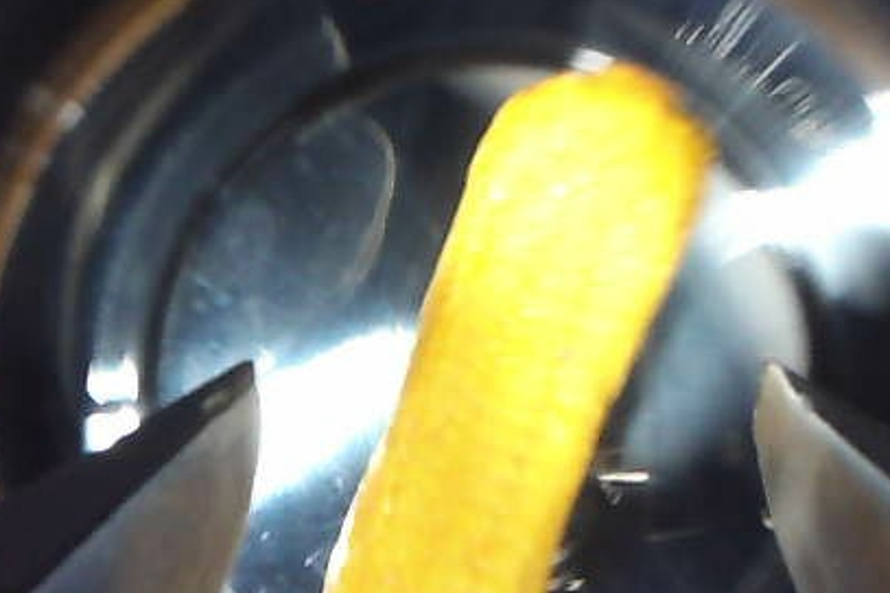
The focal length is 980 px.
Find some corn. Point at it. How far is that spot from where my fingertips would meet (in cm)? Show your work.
Where the fingertips would meet: pixel (510, 386), depth ≈ 13.4 cm
Corn: pixel (574, 219), depth ≈ 15.1 cm
Forward = object depth - fingertip depth = 15.1 - 13.4 = 1.7 cm
Right of the fingertips ≈ 1.0 cm
Down from the fingertips ≈ -2.2 cm
Total distance = √(forward² + right² + down²) = √(1.7² + 1.0² + (-2.2)²) = 3.0 cm
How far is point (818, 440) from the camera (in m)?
0.111
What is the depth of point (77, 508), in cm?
9.0
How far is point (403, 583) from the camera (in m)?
0.145
